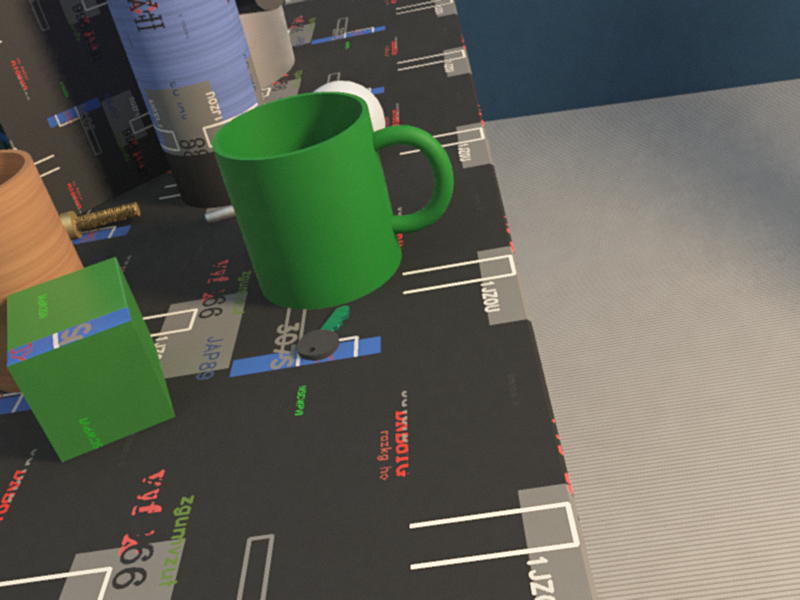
Input: Estimate the camera's range to the mug at pixel [321, 196]. Give it in inches. Format: JSON
Output: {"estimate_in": 16.3}
Input: How far off is the key at pixel [323, 338] from whoever took this picture in inches? Format: JSON
Output: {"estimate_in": 16.5}
Input: please estimate depth for the bolt at pixel [96, 219]
Give it in inches. Format: JSON
Output: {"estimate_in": 22.5}
